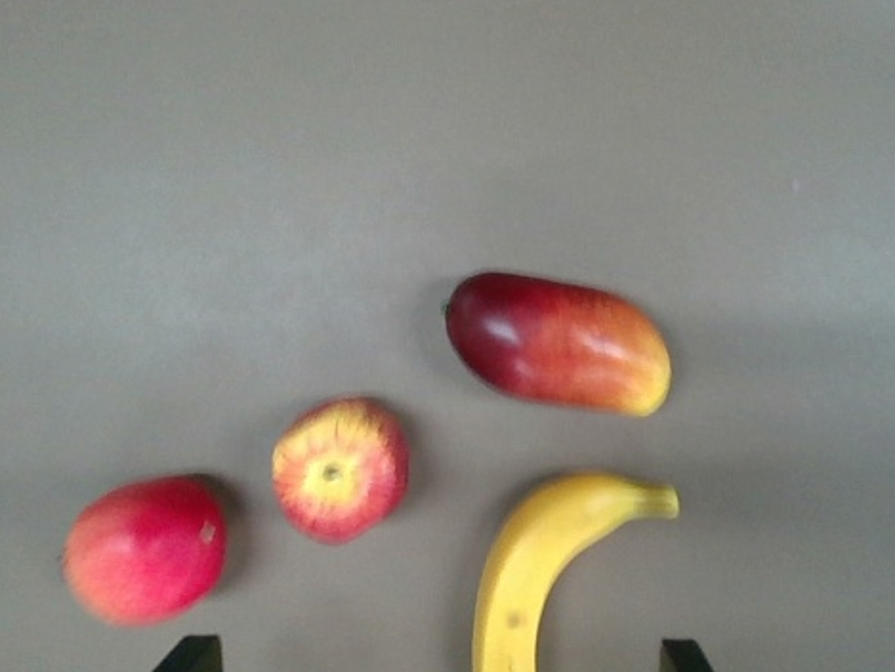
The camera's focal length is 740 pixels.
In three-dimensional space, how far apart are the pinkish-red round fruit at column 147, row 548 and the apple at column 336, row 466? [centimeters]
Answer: Looks like 10.4 cm.
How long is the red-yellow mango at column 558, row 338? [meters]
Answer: Approximately 0.118 m.
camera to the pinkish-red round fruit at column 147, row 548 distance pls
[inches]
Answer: It's 14.4 in away.
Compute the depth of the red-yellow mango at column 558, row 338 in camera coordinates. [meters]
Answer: It's about 0.363 m away.
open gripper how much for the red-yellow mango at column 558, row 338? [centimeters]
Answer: Just about 6.1 cm.
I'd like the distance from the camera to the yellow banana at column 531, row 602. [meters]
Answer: Its depth is about 0.400 m.
